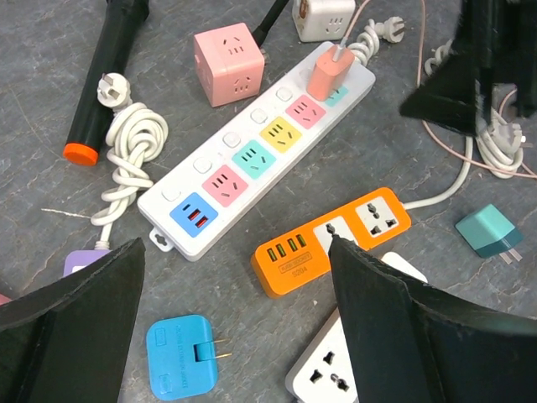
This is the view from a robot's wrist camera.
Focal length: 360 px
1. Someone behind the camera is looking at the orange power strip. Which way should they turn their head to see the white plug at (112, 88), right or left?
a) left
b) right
a
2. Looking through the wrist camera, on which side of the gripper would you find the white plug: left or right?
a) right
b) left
b
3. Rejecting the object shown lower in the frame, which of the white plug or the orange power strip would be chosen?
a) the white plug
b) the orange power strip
a
